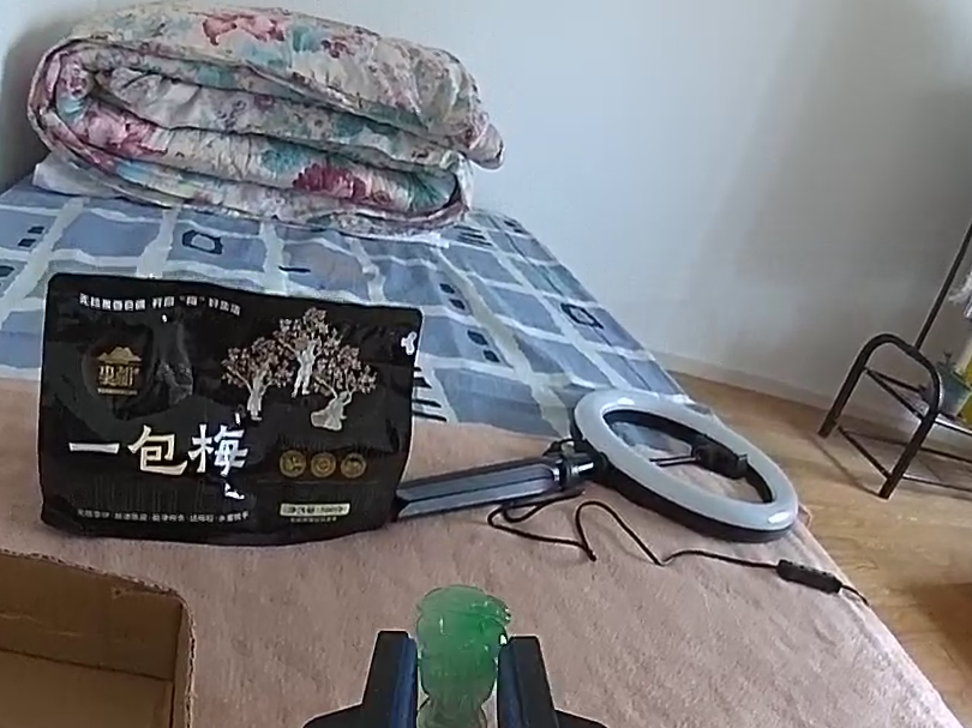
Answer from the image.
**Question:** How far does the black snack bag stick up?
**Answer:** about 13.9cm

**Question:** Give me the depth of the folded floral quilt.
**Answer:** about 100.7cm

